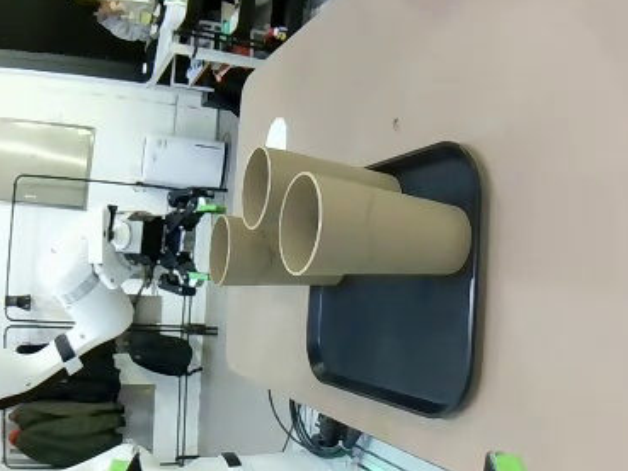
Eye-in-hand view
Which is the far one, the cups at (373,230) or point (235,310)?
point (235,310)
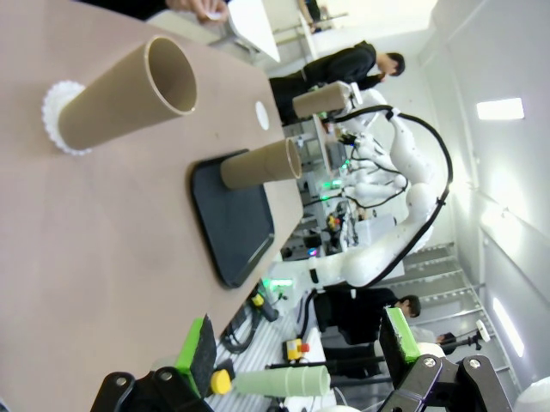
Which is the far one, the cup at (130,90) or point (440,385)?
cup at (130,90)
